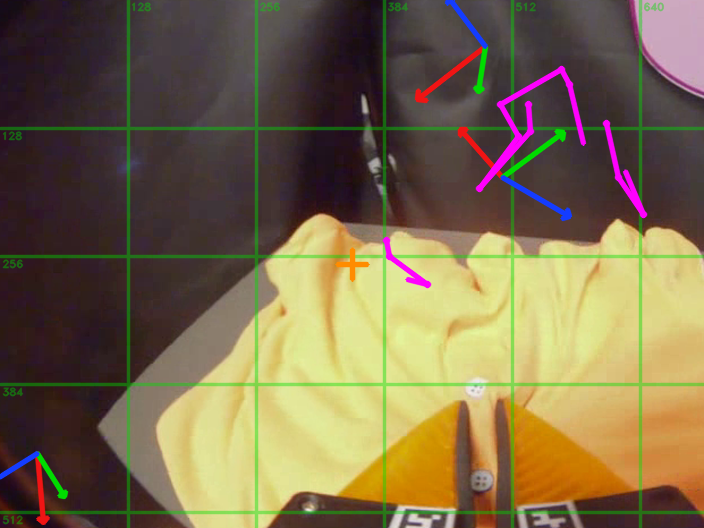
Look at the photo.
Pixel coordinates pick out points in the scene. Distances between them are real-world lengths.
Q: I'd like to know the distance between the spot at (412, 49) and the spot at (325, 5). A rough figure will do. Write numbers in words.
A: one hundred thirty-eight millimetres
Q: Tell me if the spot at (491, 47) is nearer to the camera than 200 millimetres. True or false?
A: false
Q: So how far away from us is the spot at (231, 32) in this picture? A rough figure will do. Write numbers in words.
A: two hundred seventy millimetres
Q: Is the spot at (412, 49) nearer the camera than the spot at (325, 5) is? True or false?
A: false
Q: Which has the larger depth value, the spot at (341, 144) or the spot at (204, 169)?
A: the spot at (341, 144)
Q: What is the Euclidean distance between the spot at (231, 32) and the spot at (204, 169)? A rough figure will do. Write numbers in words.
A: one hundred forty-nine millimetres
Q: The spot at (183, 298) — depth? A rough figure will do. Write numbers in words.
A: three hundred fifty-one millimetres
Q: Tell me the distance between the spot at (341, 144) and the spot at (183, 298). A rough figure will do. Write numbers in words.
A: two hundred fifty-eight millimetres
